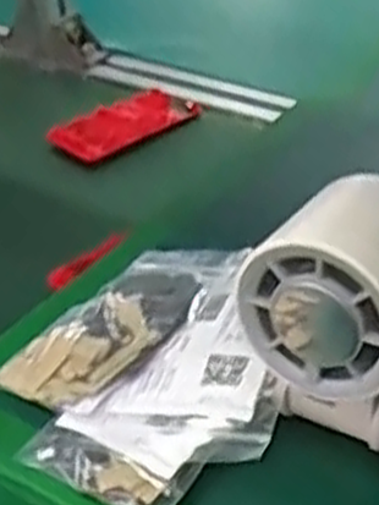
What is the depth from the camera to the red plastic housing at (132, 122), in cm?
79.0
